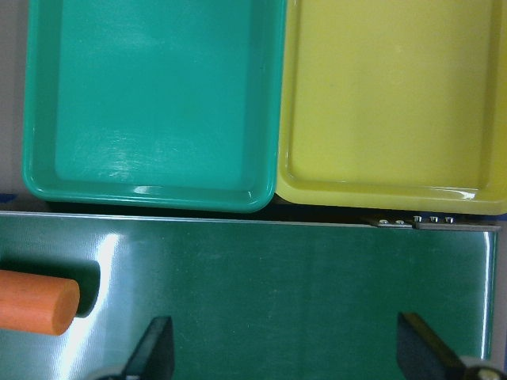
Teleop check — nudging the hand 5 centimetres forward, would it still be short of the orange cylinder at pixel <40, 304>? Yes.
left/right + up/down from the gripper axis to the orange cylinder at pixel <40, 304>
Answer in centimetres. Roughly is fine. Left 18 centimetres and down 5 centimetres.
